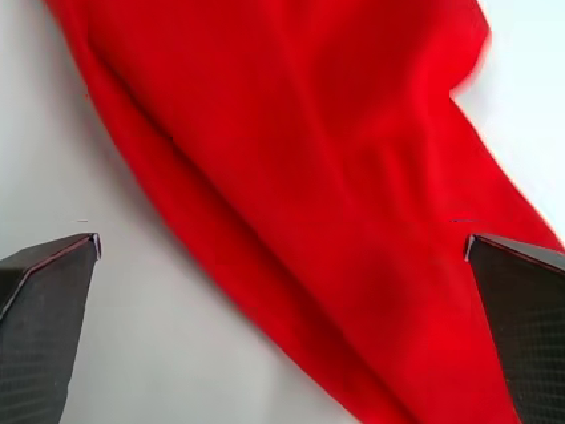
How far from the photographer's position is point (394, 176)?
0.495 feet

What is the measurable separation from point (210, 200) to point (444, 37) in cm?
10.0

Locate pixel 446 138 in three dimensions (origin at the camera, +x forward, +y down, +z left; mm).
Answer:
(166, -23, -52)

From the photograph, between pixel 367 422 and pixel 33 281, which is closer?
pixel 33 281

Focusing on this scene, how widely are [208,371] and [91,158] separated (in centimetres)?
5.9

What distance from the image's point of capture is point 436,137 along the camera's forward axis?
0.164m

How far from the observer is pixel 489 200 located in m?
0.164

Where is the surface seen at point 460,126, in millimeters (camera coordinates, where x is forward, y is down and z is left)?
(172, -28, -58)

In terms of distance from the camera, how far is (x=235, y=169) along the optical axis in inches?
5.24

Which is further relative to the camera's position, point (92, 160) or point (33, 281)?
point (92, 160)

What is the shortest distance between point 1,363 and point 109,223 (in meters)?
0.065

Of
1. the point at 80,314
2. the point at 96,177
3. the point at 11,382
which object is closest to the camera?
the point at 11,382

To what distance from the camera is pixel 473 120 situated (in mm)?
177

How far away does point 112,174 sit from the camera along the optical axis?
0.128m

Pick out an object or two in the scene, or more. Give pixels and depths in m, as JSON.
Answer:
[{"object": "t-shirt", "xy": [299, 149], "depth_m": 0.140}]

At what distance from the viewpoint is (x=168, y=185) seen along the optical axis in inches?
5.13

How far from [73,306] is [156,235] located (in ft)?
0.130

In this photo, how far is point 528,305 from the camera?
0.267 feet
